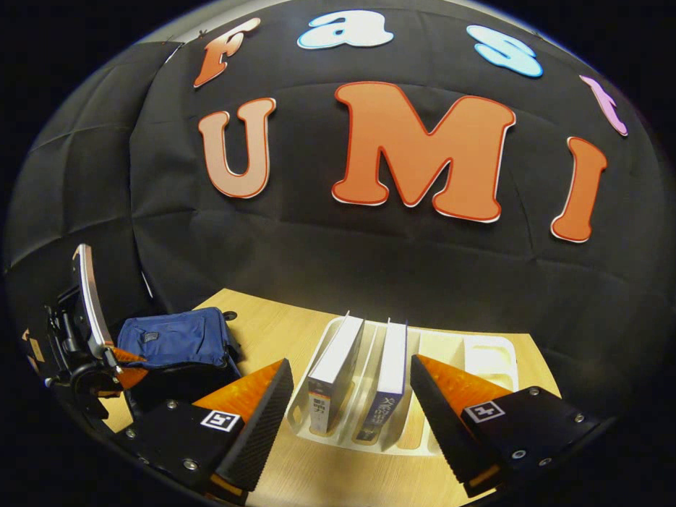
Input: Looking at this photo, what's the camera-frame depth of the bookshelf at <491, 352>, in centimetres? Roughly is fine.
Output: 31 cm
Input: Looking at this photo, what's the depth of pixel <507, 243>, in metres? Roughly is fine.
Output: 0.42 m
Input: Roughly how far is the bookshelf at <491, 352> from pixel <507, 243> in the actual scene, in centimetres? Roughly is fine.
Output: 28 cm
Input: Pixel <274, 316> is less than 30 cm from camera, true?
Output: nope
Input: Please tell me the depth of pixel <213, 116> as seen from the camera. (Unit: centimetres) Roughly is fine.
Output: 46 cm
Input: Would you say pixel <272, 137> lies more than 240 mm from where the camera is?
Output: yep
